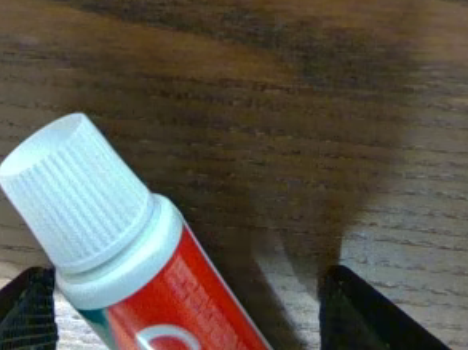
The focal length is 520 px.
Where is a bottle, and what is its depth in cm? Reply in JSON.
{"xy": [138, 280], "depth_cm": 7.8}
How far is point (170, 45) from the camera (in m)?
0.081
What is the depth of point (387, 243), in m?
0.092
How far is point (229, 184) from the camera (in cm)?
8.9
